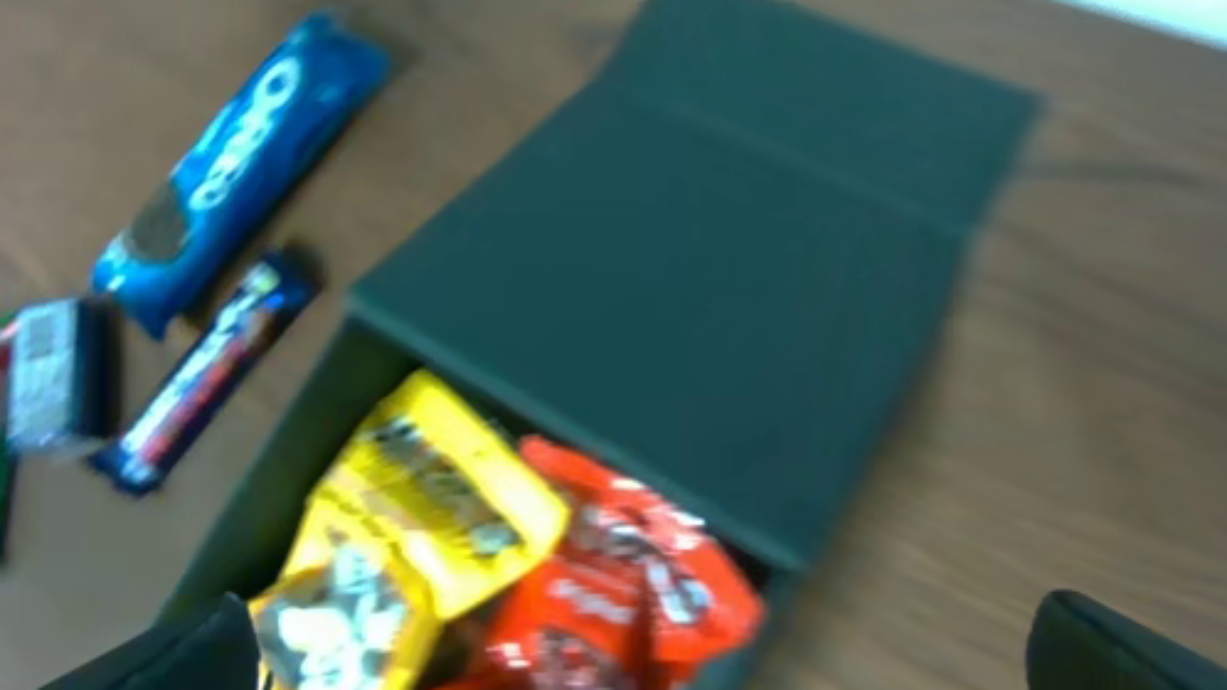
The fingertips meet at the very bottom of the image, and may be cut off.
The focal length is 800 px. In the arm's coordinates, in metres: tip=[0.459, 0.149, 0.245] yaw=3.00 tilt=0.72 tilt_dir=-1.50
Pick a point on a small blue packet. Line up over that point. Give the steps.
Small blue packet: pixel (296, 104)
Spot straight below the gripper: (738, 610)
Offset right in the picture ≈ -0.212 m
Offset up in the picture ≈ 0.239 m
Picture right, in the arm's axes = (cos(yaw), sin(yaw)) = (cos(3.00), sin(3.00)) = (-0.990, 0.141)
Picture up, in the arm's axes = (-sin(yaw), cos(yaw)) = (-0.141, -0.990)
Move = offset right × picture right + offset up × picture up = -0.212 × (-0.990, 0.141) + 0.239 × (-0.141, -0.990) = (0.176, -0.267) m
Target = tip + move = (0.459, 0.149) + (0.176, -0.267) = (0.635, -0.118) m
Length of the move = √(0.176² + (-0.267)²) = 0.320 m
Lined up to begin with (within 0.02 m)? 0.320 ≥ 0.02, so no
